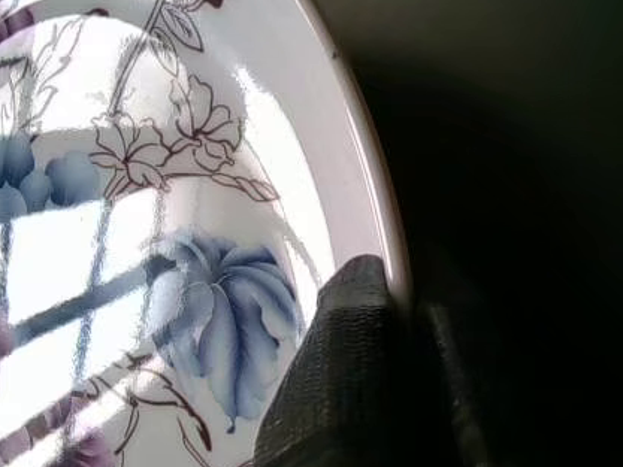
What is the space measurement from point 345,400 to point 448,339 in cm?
1.4

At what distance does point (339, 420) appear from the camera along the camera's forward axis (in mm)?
62

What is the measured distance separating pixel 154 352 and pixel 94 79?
64 millimetres

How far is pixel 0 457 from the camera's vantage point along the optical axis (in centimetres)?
16.7

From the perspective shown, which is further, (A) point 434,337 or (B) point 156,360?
(B) point 156,360

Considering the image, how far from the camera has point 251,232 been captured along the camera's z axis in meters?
0.12

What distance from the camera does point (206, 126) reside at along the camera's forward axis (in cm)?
12.8

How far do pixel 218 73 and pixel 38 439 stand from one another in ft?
0.35

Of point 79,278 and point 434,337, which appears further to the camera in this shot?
point 79,278

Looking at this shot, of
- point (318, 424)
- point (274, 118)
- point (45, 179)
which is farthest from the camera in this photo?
point (45, 179)

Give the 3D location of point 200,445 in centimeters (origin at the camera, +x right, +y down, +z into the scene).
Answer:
(-2.4, 4.6, 13.4)

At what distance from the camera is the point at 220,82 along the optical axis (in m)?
0.12

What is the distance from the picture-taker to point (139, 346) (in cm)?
13.9

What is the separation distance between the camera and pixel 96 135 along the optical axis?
14.3 cm

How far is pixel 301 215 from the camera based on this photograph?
11.6 centimetres

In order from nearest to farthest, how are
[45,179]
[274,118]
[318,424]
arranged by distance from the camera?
[318,424] < [274,118] < [45,179]

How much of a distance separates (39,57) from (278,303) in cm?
8.7

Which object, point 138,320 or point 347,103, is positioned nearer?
point 347,103

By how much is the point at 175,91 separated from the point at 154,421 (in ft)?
0.24

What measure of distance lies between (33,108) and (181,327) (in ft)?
0.22

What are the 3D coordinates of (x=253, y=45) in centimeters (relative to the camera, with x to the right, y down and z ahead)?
(-1.1, -3.5, 11.2)

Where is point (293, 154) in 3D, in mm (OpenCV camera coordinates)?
(-3, -15, 114)

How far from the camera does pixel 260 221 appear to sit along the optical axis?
123 millimetres
